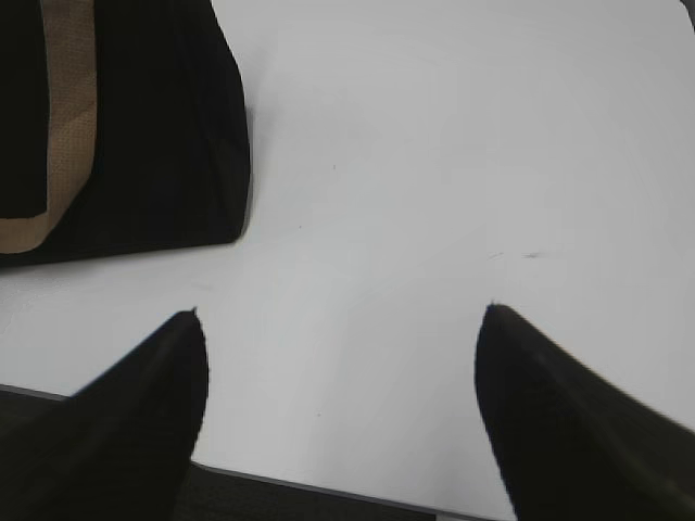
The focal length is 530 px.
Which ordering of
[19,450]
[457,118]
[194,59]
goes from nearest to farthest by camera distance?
[19,450], [194,59], [457,118]

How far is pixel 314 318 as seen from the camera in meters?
0.360

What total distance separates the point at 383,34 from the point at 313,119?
0.132m

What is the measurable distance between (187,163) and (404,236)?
162 mm

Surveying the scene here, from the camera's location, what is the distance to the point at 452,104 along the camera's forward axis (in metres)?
0.470

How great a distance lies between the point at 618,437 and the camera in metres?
0.072

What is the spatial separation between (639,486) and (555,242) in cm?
35.4

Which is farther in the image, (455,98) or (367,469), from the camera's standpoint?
(455,98)

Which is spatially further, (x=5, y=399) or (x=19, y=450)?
(x=5, y=399)

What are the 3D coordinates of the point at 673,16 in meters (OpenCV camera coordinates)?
(0.326, -0.226, 0.540)

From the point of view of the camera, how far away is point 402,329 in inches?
14.02

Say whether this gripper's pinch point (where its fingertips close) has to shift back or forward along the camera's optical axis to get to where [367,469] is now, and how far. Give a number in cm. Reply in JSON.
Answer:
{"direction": "forward", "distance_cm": 18.9}

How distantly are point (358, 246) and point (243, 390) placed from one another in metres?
0.128

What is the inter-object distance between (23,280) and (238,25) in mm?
306

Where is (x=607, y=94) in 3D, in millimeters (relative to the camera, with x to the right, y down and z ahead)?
(229, -130, 478)

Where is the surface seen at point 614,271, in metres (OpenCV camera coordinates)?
(0.188, 0.022, 0.381)

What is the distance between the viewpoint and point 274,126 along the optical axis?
0.454m

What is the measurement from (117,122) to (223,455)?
0.201 meters

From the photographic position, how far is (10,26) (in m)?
0.261

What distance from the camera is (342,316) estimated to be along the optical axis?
36.0 cm

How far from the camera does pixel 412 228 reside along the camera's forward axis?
40.0cm

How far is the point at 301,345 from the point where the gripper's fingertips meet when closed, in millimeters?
234

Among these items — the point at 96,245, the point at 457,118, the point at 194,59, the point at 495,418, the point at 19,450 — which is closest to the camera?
the point at 19,450

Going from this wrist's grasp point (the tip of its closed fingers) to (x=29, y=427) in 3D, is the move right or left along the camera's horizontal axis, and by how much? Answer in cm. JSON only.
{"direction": "left", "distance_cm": 4.3}

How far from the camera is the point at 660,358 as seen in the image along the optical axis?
0.347 m

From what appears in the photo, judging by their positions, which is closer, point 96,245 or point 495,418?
point 495,418

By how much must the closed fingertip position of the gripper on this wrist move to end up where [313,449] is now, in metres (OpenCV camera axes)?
(-0.020, 0.098, 0.194)
